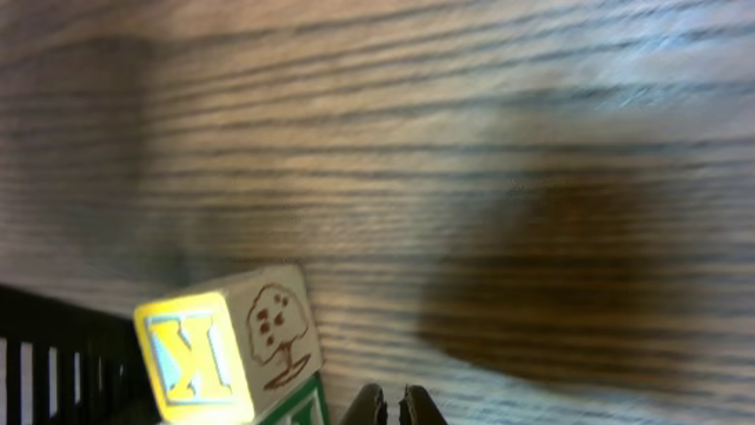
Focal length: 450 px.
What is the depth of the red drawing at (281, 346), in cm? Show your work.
Actual size ≈ 2.5 cm
Edge pixels: (269, 284), (288, 382)
Size in the image = √((288 - 269)² + (382 - 284)²) = 100 px
Distance from the camera = focal length · actual size / size in the image = 450 · 2.5 / 100 = 11.2 cm
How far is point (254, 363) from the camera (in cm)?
10.1
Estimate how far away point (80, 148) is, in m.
0.147
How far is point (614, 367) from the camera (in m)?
0.097
